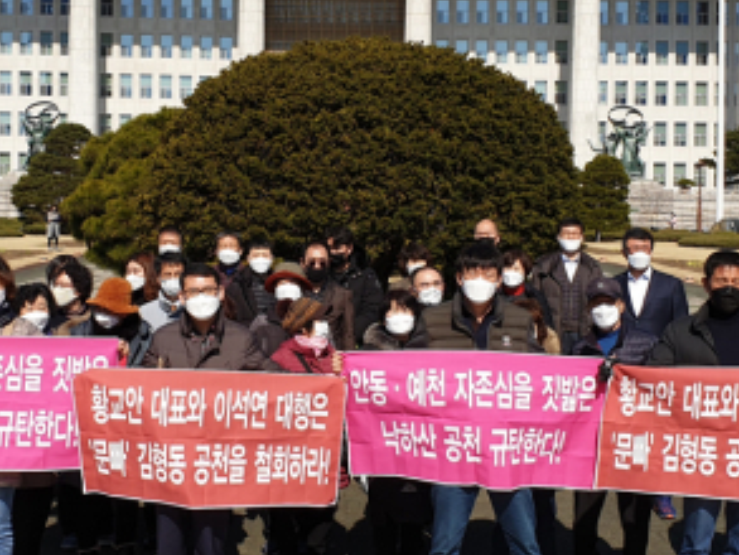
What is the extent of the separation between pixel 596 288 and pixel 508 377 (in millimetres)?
1695

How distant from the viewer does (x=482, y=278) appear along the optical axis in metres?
5.93

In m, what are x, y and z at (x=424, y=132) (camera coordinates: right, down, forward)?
(0.79, -2.09, 13.25)

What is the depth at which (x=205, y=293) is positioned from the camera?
18.9 ft

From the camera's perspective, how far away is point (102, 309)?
22.1ft

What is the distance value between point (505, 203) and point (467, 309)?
738cm

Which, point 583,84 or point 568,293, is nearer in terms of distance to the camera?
point 568,293

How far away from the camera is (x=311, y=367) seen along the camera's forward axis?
20.6ft

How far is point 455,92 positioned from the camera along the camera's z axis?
13.6 meters

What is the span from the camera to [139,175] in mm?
15579

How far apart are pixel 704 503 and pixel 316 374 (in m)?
2.52

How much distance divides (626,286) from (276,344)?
10.6ft

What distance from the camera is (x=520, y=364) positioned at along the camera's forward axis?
602 cm

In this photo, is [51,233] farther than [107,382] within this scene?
Yes

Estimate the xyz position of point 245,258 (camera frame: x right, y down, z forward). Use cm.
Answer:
(-121, -19, 909)

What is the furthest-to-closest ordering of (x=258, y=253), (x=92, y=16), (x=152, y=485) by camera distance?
(x=92, y=16) > (x=258, y=253) > (x=152, y=485)

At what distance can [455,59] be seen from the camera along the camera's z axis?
14269 mm

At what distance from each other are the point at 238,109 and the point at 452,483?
891 centimetres

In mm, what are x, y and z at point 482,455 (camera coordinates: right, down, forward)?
(706, 1100, 5965)

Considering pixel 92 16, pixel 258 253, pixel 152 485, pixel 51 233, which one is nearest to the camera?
pixel 152 485

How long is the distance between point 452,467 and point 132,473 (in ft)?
6.62

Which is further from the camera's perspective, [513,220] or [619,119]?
[619,119]

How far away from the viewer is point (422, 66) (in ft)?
45.2
